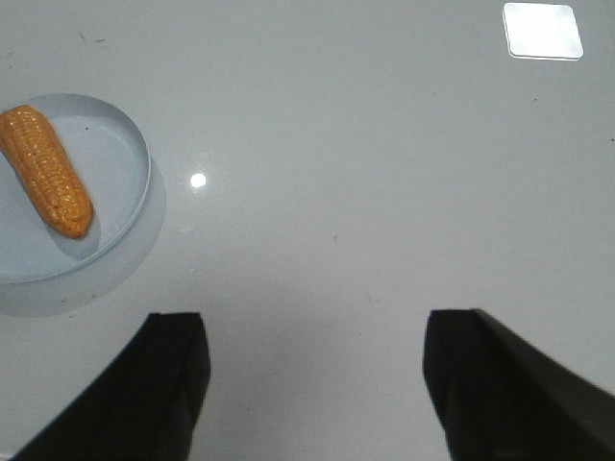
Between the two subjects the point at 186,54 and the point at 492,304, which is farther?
the point at 186,54

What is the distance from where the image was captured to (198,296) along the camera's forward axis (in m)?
0.382

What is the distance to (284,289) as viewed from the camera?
0.385 m

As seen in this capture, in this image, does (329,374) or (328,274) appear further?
(328,274)

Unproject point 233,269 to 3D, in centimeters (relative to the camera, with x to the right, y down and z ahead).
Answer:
(-5.8, 4.1, 39.2)

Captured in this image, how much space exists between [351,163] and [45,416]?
1.031 ft

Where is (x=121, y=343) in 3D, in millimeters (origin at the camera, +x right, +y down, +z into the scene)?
(-140, 95, 365)

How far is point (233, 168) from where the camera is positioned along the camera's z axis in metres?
0.435

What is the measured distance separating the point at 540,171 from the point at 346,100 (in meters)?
0.192

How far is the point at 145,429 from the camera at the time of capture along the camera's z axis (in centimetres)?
7.5

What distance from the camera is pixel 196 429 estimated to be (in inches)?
13.35

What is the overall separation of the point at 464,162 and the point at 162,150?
281 millimetres

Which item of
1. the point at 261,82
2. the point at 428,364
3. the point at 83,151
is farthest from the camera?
the point at 261,82

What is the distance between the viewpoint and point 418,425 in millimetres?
341

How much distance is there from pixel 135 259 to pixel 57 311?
0.069m

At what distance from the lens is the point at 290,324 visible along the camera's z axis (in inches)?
14.66

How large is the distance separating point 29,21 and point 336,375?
0.487 metres

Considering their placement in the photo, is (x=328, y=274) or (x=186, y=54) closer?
(x=328, y=274)

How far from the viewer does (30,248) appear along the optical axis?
0.399 metres

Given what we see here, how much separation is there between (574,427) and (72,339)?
0.373 meters

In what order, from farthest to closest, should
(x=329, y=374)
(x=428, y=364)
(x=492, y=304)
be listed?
(x=492, y=304)
(x=329, y=374)
(x=428, y=364)

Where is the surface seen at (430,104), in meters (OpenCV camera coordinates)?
(0.124, -0.114, 0.469)

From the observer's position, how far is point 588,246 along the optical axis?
1.323 ft
